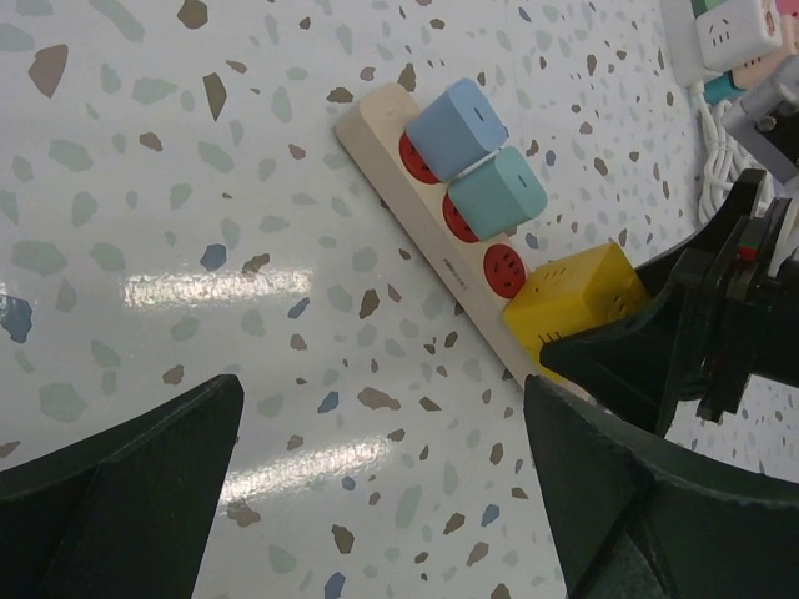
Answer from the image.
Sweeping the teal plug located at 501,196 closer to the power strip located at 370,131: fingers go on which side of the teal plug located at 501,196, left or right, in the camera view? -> Right
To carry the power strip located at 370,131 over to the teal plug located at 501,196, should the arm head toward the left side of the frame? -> No
